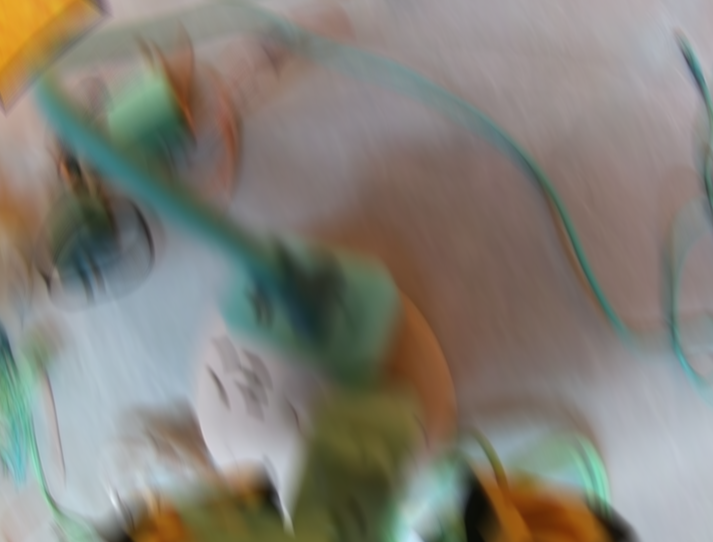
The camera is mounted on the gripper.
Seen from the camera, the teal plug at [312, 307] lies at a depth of 8.1 centimeters.
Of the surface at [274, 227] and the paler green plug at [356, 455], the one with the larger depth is the surface at [274, 227].
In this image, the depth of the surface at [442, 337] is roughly 15.2 centimeters.
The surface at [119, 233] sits 17.9 centimeters from the camera.
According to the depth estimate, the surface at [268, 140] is 16.8 centimeters from the camera.
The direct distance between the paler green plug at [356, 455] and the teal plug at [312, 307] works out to 3.4 centimeters.
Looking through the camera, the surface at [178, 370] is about 16.8 centimeters away.
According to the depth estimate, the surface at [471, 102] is 15.6 centimeters from the camera.
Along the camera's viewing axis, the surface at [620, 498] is 13.3 centimeters out.
